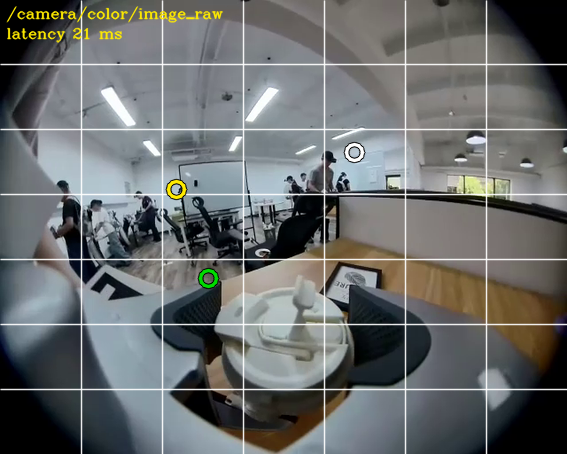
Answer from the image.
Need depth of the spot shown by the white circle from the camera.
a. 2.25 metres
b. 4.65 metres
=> b. 4.65 metres
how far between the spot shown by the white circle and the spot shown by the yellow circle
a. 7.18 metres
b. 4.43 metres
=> a. 7.18 metres
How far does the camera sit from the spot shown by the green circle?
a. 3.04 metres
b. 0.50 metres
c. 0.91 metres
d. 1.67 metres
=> d. 1.67 metres
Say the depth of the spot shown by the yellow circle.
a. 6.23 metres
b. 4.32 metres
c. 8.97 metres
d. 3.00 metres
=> b. 4.32 metres
